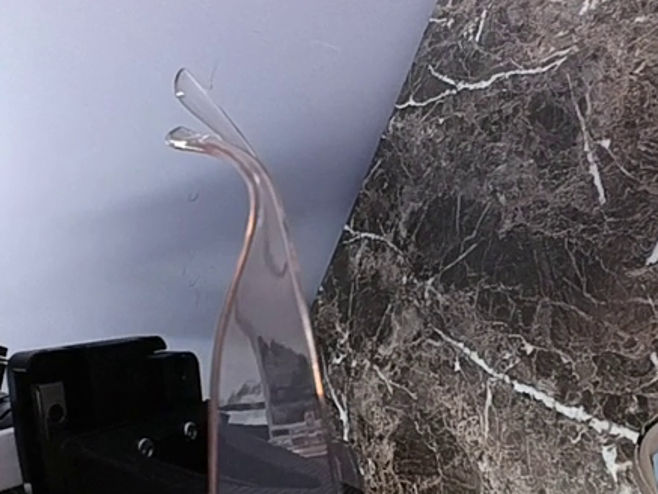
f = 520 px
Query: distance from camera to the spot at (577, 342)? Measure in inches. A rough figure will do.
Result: 11 in
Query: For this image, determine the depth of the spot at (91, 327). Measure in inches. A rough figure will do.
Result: 26 in
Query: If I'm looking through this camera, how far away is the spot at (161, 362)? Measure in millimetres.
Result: 172 mm
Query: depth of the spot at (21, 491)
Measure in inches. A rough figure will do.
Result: 5 in
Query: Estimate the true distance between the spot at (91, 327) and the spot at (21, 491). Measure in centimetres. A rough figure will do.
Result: 57 cm
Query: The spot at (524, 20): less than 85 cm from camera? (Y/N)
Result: Y
